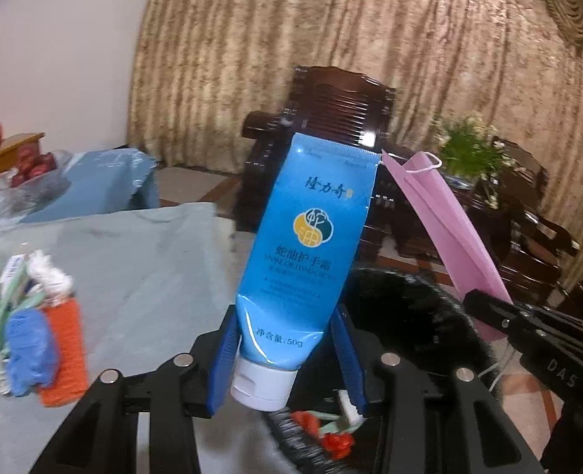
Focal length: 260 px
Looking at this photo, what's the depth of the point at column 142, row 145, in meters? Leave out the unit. 2.046
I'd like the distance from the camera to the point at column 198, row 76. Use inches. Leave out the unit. 67.9
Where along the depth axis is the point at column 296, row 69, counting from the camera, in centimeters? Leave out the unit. 148.1
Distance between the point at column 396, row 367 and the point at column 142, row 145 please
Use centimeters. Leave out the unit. 261.1
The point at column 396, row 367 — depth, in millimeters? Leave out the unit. 70
